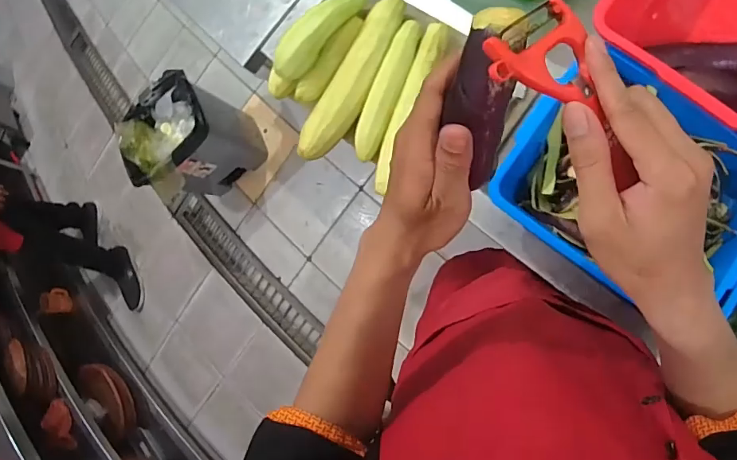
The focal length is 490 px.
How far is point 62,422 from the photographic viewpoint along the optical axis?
4.456ft

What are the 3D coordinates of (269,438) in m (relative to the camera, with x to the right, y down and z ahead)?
(-0.088, 0.176, 0.382)

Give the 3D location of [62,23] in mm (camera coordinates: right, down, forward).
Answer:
(-2042, -1192, 2510)

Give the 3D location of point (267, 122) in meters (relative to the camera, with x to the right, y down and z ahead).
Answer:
(-0.379, -0.387, 1.761)

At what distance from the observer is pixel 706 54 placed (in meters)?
0.504

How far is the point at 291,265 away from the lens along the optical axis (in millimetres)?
1710

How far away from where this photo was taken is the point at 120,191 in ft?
6.982

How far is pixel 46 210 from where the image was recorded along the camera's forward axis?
87.92 inches

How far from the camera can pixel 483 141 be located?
273 mm

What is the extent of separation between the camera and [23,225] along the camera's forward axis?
224.3 centimetres

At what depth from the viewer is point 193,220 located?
1.944m

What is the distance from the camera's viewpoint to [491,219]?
23.85 inches
